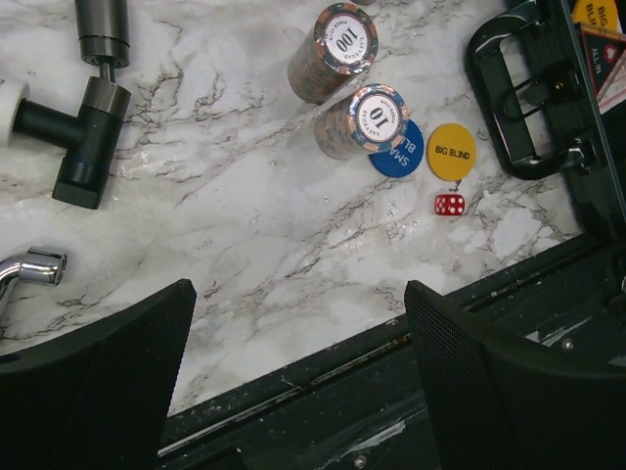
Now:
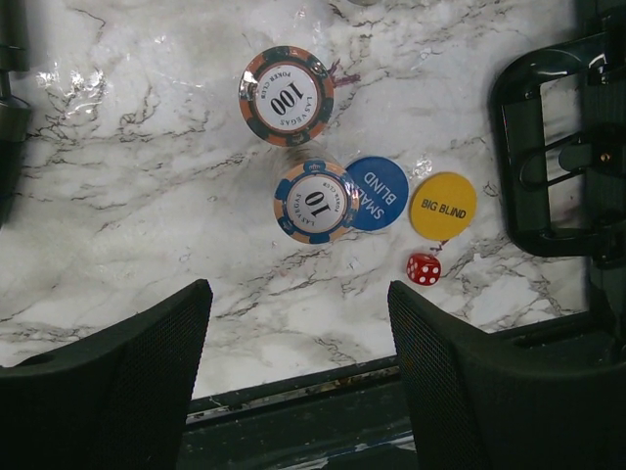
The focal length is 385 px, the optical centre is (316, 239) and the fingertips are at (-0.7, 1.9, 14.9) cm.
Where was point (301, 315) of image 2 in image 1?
[358, 266]
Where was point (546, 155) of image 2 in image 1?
[516, 94]
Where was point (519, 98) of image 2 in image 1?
[488, 54]
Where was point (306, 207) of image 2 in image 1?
[371, 120]
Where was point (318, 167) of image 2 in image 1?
[375, 88]
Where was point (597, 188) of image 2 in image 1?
[558, 118]
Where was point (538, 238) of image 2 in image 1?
[528, 165]
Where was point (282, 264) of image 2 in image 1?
[335, 217]
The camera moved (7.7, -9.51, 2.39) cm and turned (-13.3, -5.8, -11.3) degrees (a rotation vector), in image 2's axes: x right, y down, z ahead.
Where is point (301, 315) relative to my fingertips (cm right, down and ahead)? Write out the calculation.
Same point in image 1: (358, 266)
Lens distortion: small
Corrected for the turn = (358, 266) rotated by (13.3, 5.8, 11.3) degrees = (401, 188)
Disparity in y = 188 - 315 = -127 px
Pixels from centre = 188 - 239 = -51 px
Depth = (focal length · move down - pixels from centre · move ahead) / disparity = (385 · (-9.51) - (-51) · 2.39) / (-127) = (-3661.35 - (-121.89)) / (-127) = -3539.46 / (-127) = 27.9 cm
Right of the camera = (x - centre x) · depth / focal length = (301 - 316) · 27.9 / 385 = -1.1 cm
Down from the camera = (y - centre y) · depth / focal length = (315 - 239) · 27.9 / 385 = 5.5 cm
From the fingertips = (right, down, depth) - fingertips = (-1.1, 5.5, 27.9) - (-0.7, 1.9, 14.9) = (-0.4, 3.6, 13.0) cm
Would closing now pinch that exact spot? no
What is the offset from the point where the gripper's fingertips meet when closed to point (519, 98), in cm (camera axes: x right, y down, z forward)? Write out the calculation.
Same point in image 1: (488, 54)
Lens distortion: small
Corrected for the turn = (488, 54) rotated by (13.3, 5.8, 11.3) degrees = (619, -36)
Disparity in y = -36 - 98 = -134 px
Pixels from centre = -36 - 239 = -275 px
Depth = (focal length · move down - pixels from centre · move ahead) / disparity = (385 · (-9.51) - (-275) · 2.39) / (-134) = (-3661.35 - (-657.25)) / (-134) = -3004.1 / (-134) = 22.4 cm
Right of the camera ≈ 12.0 cm
Down from the camera ≈ -8.3 cm
From the fingertips = (right, down, depth) - fingertips = (12.0, -8.3, 22.4) - (-0.7, 1.9, 14.9) = (12.7, -10.2, 7.5) cm
Would closing now pinch that exact spot? no
